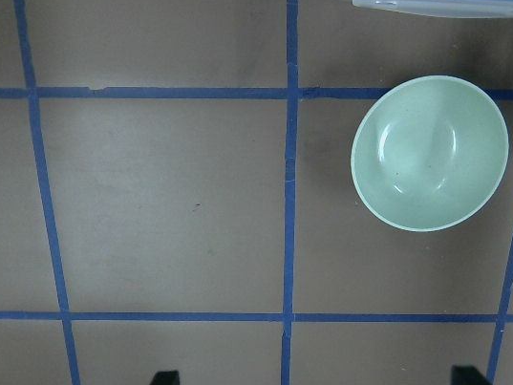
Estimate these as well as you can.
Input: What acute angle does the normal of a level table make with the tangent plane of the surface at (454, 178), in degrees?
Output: 37 deg
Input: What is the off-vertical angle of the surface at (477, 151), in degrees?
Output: 28 deg
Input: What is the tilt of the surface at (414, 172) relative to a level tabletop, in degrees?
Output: 6 deg
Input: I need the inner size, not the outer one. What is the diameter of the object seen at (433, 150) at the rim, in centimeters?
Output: 12.7 cm
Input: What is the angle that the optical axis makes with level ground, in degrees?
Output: 75 deg
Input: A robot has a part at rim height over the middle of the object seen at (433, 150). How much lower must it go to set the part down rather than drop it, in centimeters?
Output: 5.2 cm
